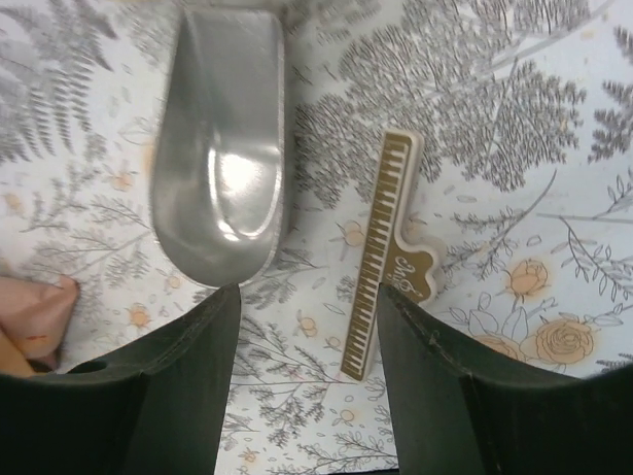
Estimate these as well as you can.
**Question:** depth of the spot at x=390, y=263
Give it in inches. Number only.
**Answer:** 8.5

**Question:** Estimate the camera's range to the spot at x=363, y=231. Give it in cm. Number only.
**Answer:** 22.8

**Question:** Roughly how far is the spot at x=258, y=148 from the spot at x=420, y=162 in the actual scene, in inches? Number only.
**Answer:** 3.6

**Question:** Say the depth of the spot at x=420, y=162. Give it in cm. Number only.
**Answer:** 20.7

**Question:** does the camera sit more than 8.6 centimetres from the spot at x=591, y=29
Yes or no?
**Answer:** yes

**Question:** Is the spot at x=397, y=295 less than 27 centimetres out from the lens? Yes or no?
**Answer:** yes

